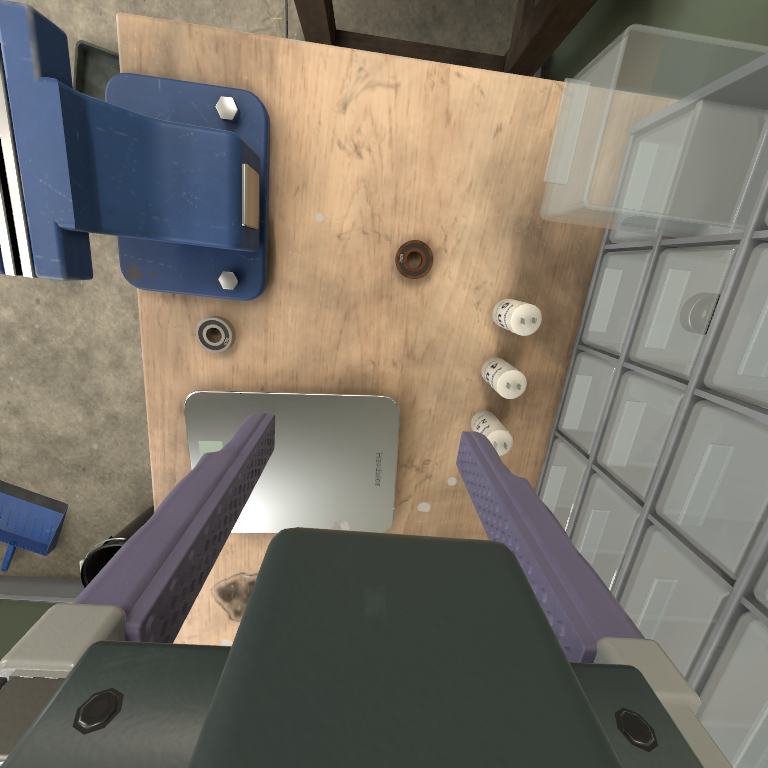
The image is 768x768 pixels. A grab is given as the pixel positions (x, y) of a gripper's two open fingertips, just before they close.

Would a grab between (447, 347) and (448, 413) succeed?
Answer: No

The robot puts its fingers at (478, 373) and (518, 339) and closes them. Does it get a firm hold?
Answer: No

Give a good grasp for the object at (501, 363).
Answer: [[485, 396], [520, 357]]

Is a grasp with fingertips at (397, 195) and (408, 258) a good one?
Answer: No

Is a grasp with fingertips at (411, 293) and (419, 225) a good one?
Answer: Yes

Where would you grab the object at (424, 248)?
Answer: [[409, 228], [416, 289]]

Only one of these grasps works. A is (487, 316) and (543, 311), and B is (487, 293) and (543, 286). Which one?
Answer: A

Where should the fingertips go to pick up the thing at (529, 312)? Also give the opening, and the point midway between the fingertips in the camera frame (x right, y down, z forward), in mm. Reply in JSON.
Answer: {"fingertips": [[505, 341], [527, 290]], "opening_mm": 50, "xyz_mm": [123, -63, 352]}

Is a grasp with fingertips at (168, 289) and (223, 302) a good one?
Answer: No

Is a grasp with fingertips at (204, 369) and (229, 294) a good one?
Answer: No

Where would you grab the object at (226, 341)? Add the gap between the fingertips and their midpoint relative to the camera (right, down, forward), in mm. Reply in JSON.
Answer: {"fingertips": [[203, 306], [232, 358]], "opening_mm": 56, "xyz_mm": [-164, -50, 374]}

